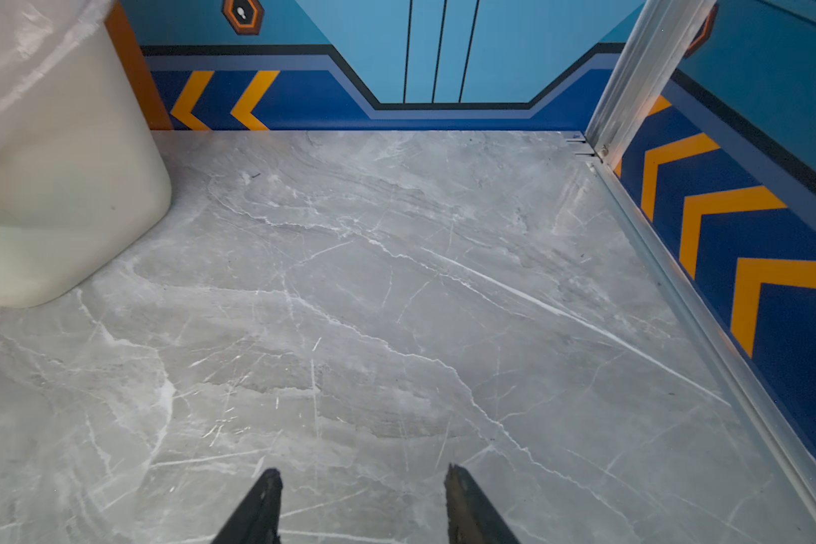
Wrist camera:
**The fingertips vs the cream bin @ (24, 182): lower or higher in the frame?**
lower

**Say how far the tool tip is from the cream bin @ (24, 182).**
roughly 28 cm

